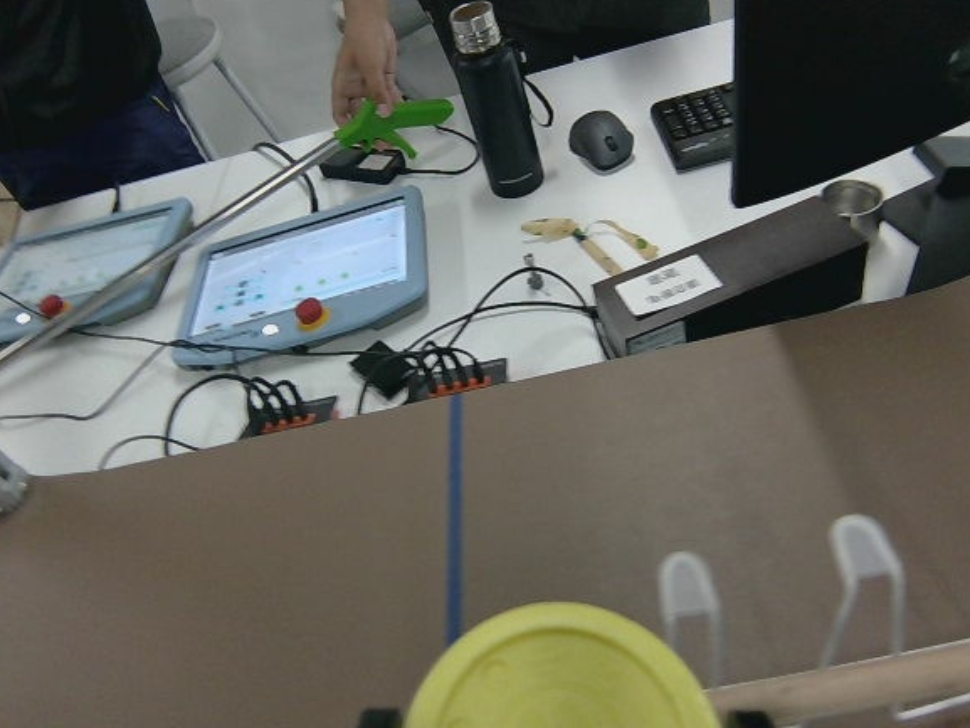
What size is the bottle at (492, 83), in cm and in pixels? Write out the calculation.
True span ≈ 22.8 cm
Edge pixels: (468, 4), (527, 194)
Apparent span = sqrt((527 - 468)^2 + (194 - 4)^2) = 199 px
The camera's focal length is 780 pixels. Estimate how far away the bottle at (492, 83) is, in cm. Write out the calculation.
Distance = focal length * true span / apparent span = 780 * 22.8 / 199 = 89.4 cm
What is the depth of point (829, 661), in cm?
40.5
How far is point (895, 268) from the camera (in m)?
0.723
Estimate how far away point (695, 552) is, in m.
0.474
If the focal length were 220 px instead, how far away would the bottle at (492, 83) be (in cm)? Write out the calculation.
Distance = focal length * true span / apparent span = 220 * 22.8 / 199 = 25.2 cm
